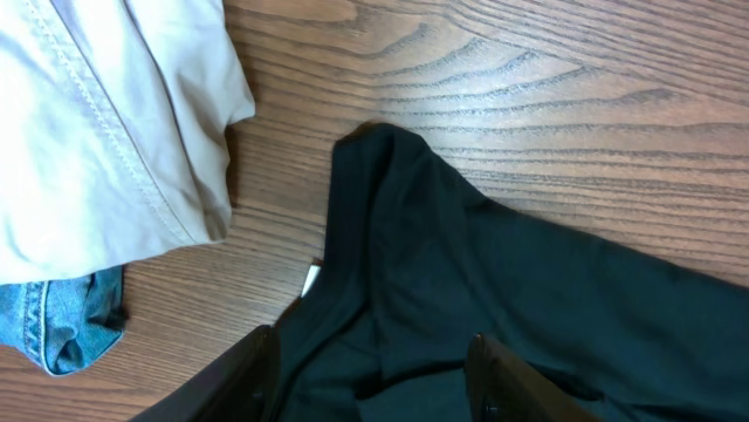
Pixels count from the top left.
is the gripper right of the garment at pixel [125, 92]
Yes
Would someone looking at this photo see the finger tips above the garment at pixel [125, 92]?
No
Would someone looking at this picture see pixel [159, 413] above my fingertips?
No
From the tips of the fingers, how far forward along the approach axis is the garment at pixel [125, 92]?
0.098 meters
